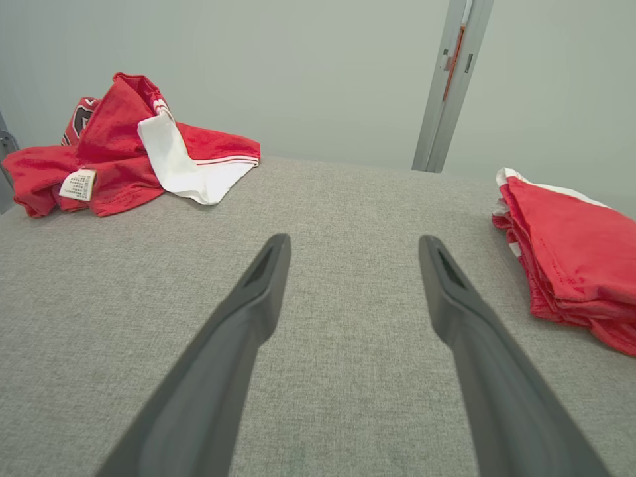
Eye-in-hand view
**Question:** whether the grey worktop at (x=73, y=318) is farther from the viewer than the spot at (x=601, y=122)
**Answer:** no

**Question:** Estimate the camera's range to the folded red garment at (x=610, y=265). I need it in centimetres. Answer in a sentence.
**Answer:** The folded red garment at (x=610, y=265) has a depth from the camera of 22.3 cm.

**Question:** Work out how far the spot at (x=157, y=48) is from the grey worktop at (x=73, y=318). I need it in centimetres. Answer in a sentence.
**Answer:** The actual distance between the spot at (x=157, y=48) and the grey worktop at (x=73, y=318) is close to 63.6 cm.

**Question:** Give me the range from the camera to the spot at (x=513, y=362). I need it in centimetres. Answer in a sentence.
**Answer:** Relative to the camera, the spot at (x=513, y=362) sits at a depth of 6.0 cm.

